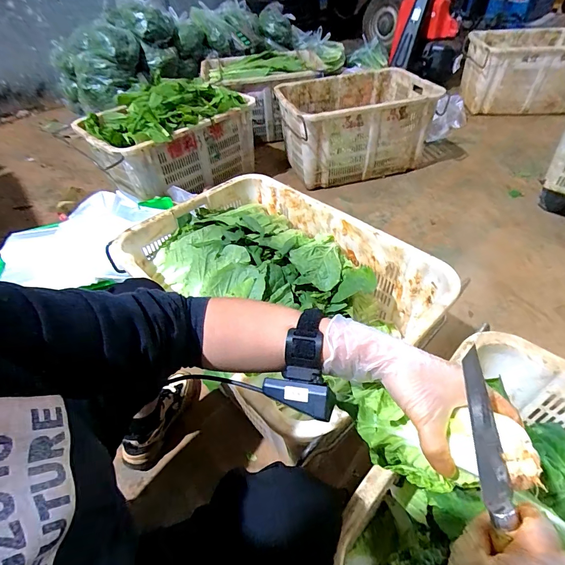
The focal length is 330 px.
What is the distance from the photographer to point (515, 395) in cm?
58.1

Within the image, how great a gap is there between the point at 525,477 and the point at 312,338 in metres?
0.188

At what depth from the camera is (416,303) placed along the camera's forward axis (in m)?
0.772

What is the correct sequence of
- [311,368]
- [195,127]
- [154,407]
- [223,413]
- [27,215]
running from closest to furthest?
1. [311,368]
2. [154,407]
3. [223,413]
4. [195,127]
5. [27,215]

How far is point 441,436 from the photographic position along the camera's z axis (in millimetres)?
265

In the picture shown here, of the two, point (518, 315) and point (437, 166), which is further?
point (437, 166)

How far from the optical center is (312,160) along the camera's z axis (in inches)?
58.52

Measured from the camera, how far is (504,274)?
115.3 cm

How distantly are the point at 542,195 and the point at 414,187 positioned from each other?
49.8cm

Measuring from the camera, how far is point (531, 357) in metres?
0.526

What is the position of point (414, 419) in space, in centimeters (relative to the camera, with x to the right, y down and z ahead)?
(10.8, 11.3, 27.5)

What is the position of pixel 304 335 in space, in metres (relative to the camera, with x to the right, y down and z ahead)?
(0.021, 0.051, 0.325)

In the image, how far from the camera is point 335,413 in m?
0.480

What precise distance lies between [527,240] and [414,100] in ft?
2.374

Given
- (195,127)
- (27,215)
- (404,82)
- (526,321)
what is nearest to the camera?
(526,321)

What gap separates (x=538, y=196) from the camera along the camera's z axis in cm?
141.9

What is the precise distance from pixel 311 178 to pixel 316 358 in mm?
1390

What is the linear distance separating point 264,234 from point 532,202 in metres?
1.287

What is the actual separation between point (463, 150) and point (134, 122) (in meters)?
1.625

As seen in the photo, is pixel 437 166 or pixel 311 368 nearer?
pixel 311 368

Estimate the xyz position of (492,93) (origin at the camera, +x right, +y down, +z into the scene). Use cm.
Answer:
(132.8, -119.4, 210.4)

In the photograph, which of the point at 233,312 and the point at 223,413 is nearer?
the point at 233,312

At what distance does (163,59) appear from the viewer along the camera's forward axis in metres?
2.304
